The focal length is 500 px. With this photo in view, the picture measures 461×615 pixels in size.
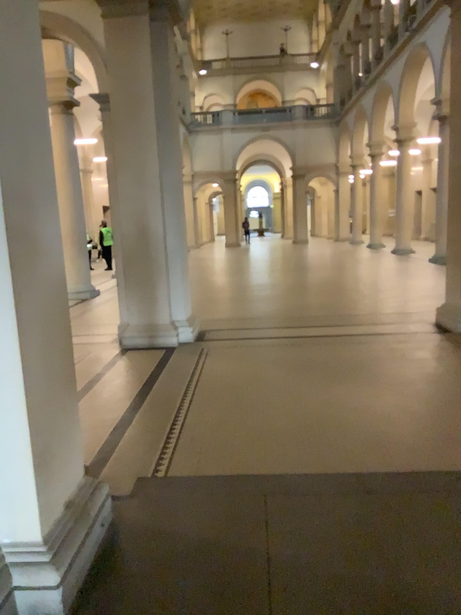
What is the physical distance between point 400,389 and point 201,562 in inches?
105

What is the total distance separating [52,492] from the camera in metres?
2.15

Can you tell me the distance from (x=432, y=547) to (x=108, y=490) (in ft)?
5.70

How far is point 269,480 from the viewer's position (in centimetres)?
296

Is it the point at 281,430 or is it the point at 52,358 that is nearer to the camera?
the point at 52,358

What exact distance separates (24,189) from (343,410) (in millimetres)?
2934

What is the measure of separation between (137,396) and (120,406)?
248mm

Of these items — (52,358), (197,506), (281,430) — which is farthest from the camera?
(281,430)

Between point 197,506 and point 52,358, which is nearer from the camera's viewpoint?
point 52,358

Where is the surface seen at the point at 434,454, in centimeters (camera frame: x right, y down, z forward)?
(130, 97, 319)

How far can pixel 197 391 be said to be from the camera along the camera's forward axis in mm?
4516

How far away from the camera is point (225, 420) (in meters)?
3.86

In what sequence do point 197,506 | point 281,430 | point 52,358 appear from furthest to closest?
point 281,430
point 197,506
point 52,358

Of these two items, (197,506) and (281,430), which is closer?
(197,506)

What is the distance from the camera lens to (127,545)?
8.02ft

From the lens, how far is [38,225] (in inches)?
81.1

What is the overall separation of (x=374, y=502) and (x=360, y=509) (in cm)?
11

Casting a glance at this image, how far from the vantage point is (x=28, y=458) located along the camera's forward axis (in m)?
2.01

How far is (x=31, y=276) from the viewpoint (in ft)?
6.64

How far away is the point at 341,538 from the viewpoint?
7.92 ft

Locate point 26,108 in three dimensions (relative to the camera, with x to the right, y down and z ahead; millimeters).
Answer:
(-795, -753, 1963)

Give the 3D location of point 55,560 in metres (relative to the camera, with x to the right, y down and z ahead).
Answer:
(-0.72, 1.08, 2.09)

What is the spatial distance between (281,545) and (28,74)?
2.34 meters
